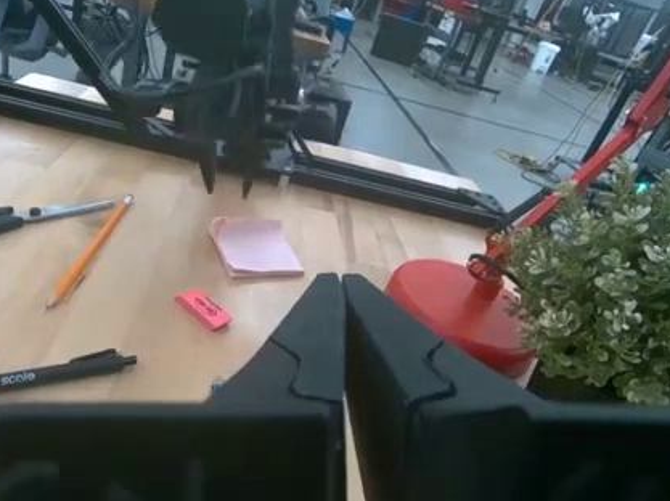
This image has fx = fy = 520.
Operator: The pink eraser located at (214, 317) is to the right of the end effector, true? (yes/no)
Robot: No
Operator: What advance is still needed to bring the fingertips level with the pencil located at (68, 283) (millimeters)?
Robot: 265 mm
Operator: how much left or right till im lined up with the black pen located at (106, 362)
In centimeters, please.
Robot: Left by 13.0 cm
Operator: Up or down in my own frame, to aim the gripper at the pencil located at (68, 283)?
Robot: Down
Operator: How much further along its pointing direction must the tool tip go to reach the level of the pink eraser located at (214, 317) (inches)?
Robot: 10.4 in
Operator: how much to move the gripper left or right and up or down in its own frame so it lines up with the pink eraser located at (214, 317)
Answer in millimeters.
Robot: Left by 70 mm, then down by 158 mm
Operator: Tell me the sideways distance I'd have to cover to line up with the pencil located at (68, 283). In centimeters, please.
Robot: Left by 18.1 cm
